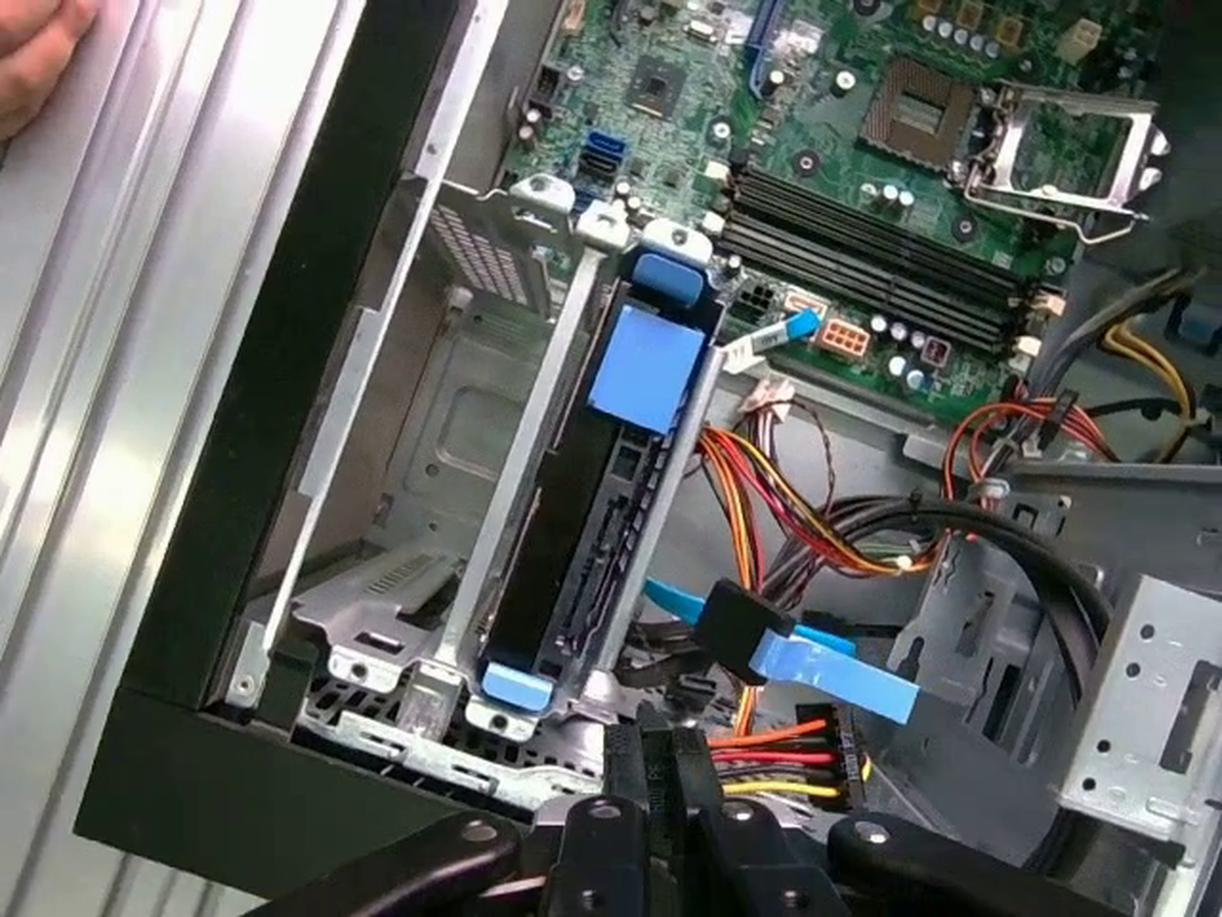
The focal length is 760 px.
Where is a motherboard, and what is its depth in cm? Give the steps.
Position in the image: (812, 132)
Edges: (553, 48), (1075, 220)
Apparent span = √((1075 − 553)² + (220 − 48)²) = 550 px
Actual span ≈ 23.6 cm
Depth = focal length × actual span / apparent span = 760 × 23.6 / 550 = 32.6 cm
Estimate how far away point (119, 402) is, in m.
0.334
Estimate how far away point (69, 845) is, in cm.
33.9
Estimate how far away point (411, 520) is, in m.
0.334
